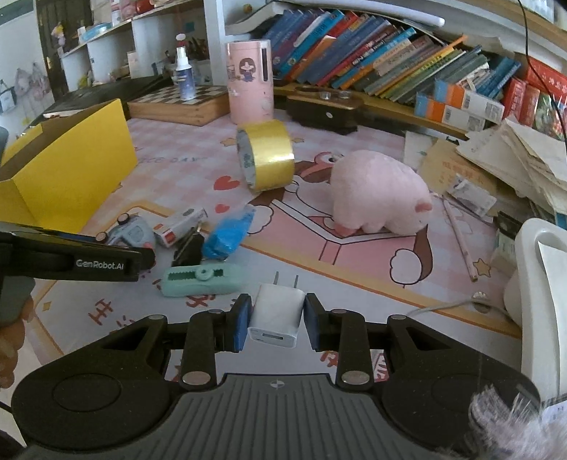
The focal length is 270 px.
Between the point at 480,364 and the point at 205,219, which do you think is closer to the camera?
the point at 480,364

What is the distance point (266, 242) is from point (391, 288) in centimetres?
12.3

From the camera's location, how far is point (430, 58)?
38.9 cm

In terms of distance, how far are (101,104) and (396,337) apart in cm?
45.3

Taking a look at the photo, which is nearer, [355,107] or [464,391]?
[464,391]

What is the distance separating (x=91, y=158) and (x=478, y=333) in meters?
0.467

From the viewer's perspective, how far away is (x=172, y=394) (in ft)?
0.159

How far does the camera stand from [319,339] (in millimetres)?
94

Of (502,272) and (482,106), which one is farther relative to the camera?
(482,106)

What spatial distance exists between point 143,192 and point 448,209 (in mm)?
394

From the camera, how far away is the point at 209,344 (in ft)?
0.232

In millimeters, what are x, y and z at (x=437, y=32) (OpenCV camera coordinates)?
(306, -390, 357)

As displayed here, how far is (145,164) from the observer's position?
386 mm

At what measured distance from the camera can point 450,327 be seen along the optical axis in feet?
0.603

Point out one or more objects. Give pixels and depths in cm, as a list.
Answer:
- pink plush pig (379,192): 22.4 cm

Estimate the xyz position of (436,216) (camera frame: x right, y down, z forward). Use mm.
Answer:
(181, -17, 284)

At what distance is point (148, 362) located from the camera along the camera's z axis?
0.059 metres

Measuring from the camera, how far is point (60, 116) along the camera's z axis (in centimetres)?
70.7
